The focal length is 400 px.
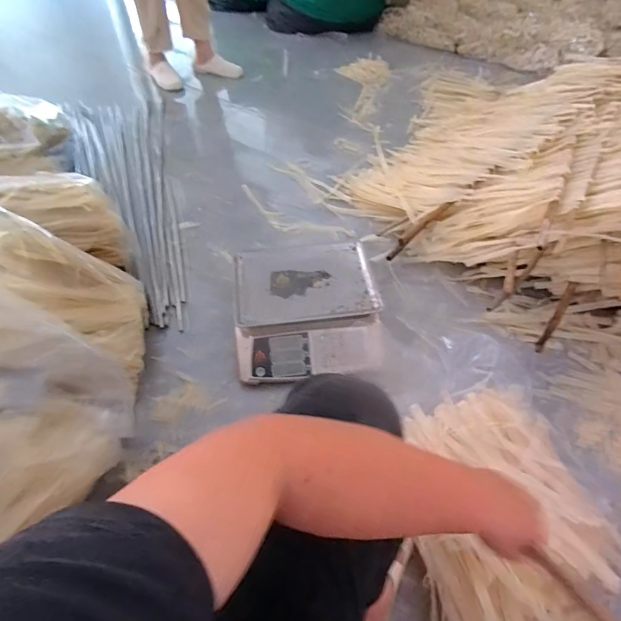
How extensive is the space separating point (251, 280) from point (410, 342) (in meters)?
0.400

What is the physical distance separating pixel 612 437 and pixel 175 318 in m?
1.018

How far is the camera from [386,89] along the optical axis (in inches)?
72.63

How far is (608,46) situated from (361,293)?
6.336 ft

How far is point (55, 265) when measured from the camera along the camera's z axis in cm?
81.7

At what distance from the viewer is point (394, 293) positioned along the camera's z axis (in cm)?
108.5

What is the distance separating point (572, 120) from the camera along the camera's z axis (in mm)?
1212

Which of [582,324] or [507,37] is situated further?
[507,37]

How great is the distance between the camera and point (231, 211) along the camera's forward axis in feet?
4.060

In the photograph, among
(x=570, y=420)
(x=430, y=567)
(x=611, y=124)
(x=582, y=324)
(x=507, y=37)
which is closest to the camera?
(x=430, y=567)

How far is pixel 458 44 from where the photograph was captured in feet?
7.013

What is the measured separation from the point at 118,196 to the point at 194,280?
0.465 m

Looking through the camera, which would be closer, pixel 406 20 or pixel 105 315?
pixel 105 315

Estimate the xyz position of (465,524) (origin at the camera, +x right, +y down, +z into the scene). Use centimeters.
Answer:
(13.9, 19.2, 35.4)

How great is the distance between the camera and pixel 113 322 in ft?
2.647

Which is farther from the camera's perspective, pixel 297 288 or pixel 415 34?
pixel 415 34

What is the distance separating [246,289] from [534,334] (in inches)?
29.05

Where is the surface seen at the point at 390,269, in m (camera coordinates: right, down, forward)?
(0.230, -0.118, 1.141)

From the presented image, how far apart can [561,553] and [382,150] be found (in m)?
1.303

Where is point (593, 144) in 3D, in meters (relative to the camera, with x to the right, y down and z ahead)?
(0.783, -0.459, 1.109)

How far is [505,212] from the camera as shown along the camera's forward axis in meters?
1.044

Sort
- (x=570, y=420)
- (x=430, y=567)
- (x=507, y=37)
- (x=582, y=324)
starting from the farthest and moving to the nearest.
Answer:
(x=507, y=37) → (x=582, y=324) → (x=570, y=420) → (x=430, y=567)

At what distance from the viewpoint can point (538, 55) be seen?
1983mm
